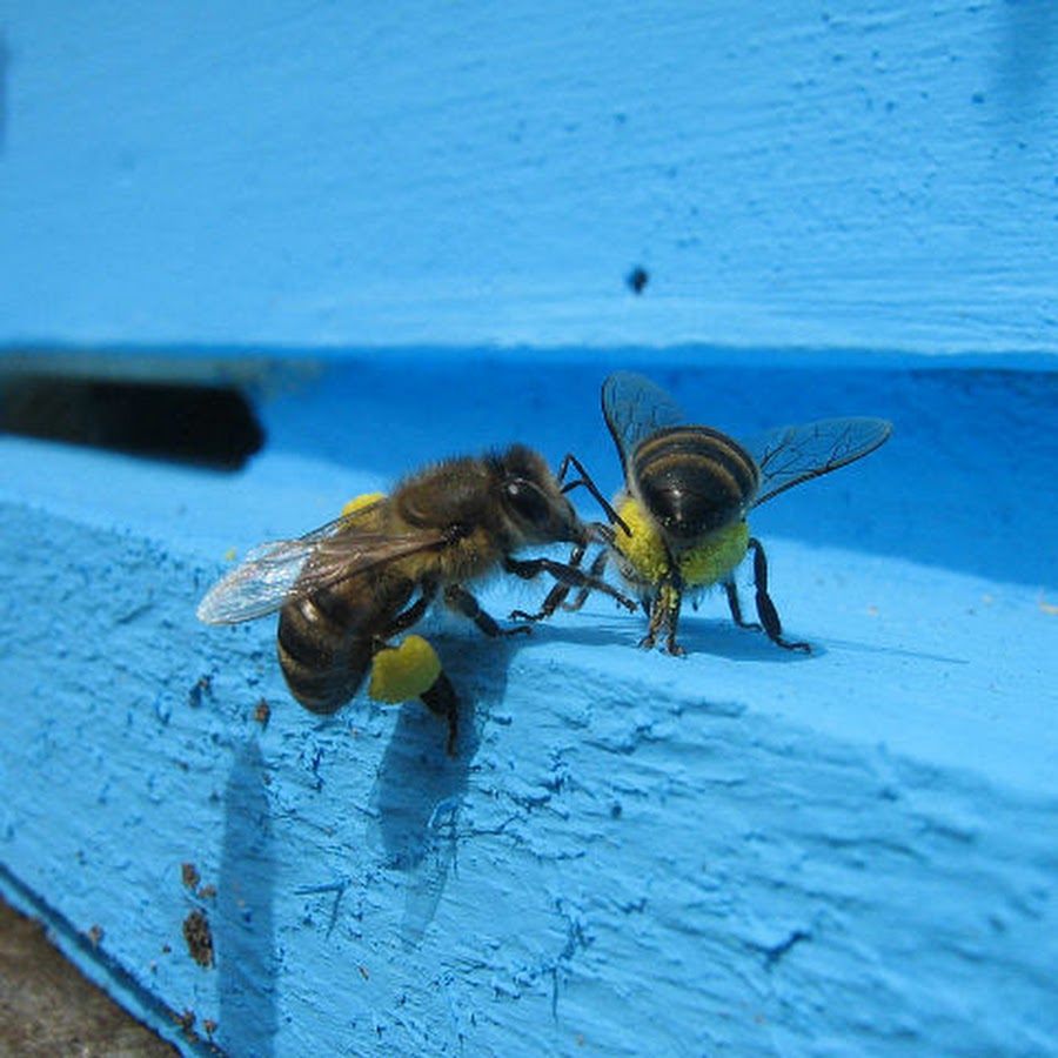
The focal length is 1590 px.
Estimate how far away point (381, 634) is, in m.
0.052
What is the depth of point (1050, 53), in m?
0.051
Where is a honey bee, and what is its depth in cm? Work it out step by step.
Pixel: (406, 568)
Edge pixels: (205, 621), (593, 487)
Size in the image = √((593 − 205)² + (621 − 487)²) = 410 px
True size ≈ 1.4 cm
Depth = focal length × true size ÷ size in the image = 1590 × 1.4 ÷ 410 = 5.4 cm
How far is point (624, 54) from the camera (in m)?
0.061
